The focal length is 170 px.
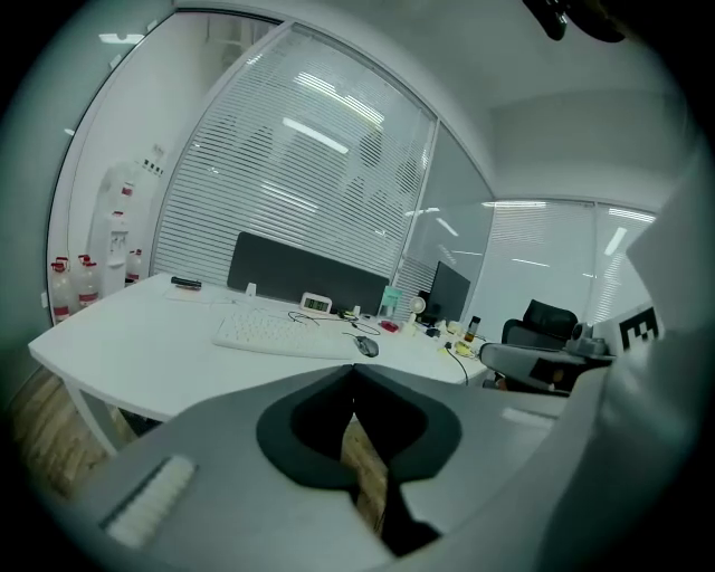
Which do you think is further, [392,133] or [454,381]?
[392,133]

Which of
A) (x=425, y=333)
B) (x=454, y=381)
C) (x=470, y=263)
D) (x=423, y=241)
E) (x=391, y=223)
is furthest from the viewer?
(x=470, y=263)

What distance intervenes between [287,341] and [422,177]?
1245mm

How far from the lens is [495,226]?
5.331 ft

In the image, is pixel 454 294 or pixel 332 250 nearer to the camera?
pixel 332 250

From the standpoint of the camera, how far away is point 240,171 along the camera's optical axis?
54.9 centimetres

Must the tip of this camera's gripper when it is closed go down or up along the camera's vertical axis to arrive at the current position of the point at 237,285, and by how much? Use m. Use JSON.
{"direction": "up", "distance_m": 0.043}

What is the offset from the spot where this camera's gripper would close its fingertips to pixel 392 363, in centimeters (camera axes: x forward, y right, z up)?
(39.5, 11.7, -20.8)

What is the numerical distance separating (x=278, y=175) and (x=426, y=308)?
108.6 centimetres

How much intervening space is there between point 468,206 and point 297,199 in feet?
5.01

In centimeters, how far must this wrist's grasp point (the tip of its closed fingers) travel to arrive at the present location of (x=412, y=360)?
55.8

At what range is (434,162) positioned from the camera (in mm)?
1030

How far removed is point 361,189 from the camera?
0.84 meters

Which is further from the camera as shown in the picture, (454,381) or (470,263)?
(470,263)

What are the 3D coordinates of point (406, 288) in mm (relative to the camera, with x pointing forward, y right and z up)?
(1121, 357, -41)

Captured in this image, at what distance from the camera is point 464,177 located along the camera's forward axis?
4.044 ft

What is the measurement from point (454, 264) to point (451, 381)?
117.2cm

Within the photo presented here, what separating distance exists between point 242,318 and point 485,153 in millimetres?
2623

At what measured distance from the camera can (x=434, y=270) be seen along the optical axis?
1.24 metres

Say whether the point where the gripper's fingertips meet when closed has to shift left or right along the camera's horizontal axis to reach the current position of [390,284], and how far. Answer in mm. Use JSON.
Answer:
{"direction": "right", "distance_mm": 223}

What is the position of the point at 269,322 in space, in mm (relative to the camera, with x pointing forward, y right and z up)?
(434, -234, -110)

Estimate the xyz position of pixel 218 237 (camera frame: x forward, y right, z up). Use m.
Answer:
(0.570, -0.555, 0.187)

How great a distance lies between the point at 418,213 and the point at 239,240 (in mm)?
1010

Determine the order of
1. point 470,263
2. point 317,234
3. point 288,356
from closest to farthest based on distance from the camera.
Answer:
1. point 288,356
2. point 317,234
3. point 470,263

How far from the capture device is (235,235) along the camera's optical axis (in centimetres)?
60.2

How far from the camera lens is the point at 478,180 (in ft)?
4.50

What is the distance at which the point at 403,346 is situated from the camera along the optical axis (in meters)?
0.68
